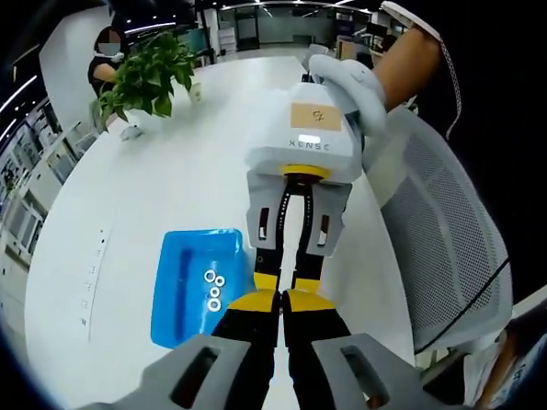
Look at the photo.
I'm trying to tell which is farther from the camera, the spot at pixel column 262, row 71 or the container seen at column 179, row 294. the spot at pixel column 262, row 71
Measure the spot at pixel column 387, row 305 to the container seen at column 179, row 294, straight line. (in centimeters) about 31.1 centimetres
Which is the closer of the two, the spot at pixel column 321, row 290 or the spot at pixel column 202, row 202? the spot at pixel column 321, row 290
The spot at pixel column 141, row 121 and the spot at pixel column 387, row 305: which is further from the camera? the spot at pixel column 141, row 121
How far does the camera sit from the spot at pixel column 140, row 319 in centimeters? about 22.0 centimetres
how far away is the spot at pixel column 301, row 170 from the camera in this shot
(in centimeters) about 9.5 centimetres
